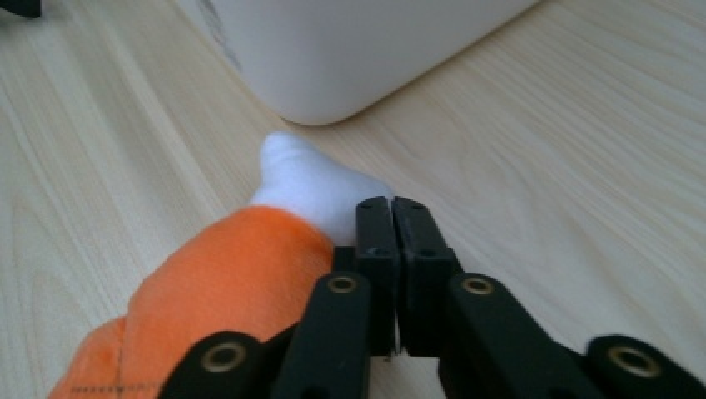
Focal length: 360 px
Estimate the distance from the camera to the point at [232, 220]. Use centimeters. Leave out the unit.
11
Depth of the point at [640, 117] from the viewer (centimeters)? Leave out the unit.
17
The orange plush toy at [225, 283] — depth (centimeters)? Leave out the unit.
10
